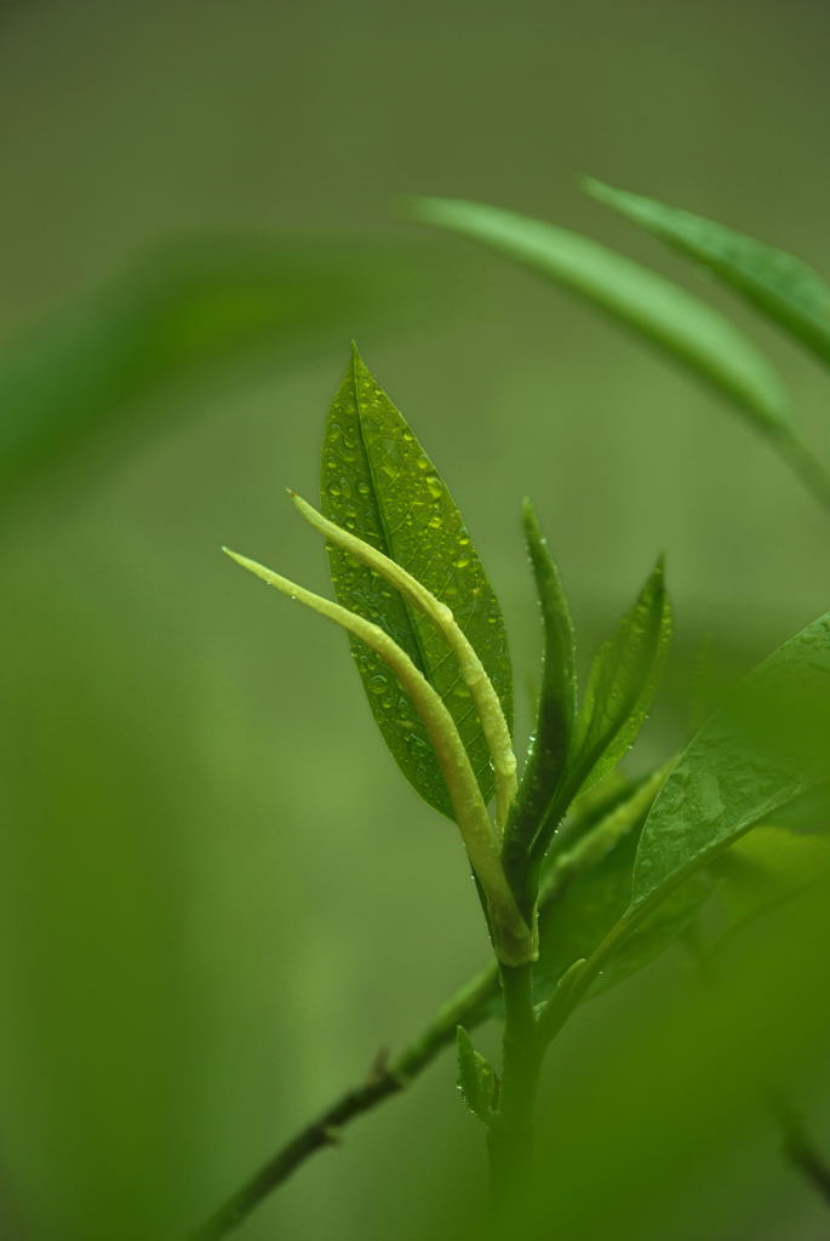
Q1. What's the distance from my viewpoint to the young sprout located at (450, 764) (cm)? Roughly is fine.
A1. Roughly 17cm from the viewpoint.

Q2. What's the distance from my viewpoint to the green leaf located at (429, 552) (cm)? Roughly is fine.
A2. Roughly 19cm from the viewpoint.

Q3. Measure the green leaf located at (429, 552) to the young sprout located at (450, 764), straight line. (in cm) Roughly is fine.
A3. approx 3cm

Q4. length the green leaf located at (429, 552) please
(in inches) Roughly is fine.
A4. Around 2in long.

